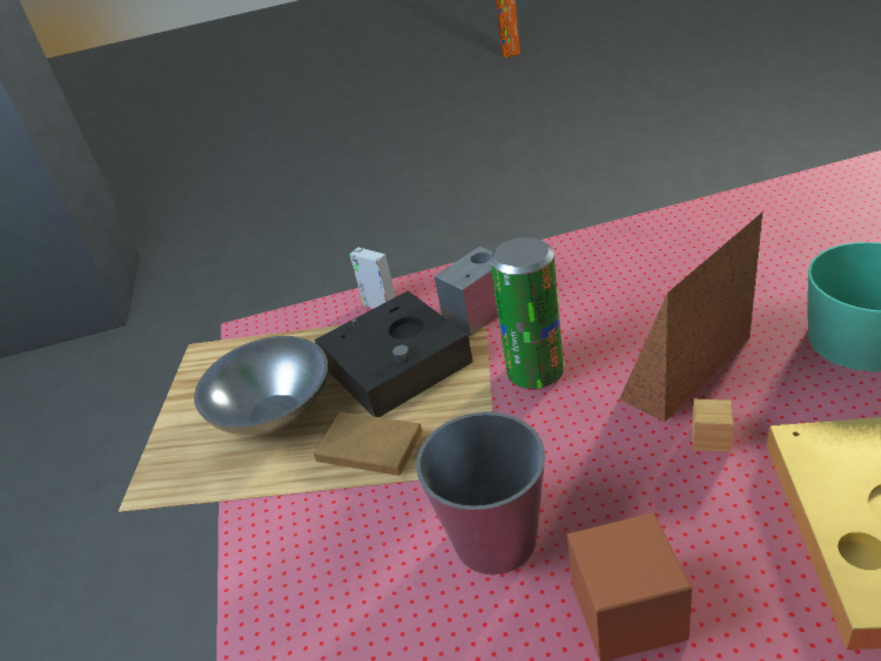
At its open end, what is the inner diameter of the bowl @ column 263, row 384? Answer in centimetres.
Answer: 11.7
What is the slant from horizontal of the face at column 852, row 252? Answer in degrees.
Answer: 85
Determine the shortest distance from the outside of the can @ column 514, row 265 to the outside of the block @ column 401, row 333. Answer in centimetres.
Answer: 3.6
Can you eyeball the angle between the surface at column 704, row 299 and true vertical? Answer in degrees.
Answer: 0
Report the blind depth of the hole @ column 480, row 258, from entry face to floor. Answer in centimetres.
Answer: 1.0
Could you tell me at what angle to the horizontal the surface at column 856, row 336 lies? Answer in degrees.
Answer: 84
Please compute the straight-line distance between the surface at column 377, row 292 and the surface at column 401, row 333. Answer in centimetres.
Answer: 8.4
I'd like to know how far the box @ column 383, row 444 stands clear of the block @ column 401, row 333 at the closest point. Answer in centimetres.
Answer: 0.6
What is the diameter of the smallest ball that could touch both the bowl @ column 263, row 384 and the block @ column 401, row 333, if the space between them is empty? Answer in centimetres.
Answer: 0.7
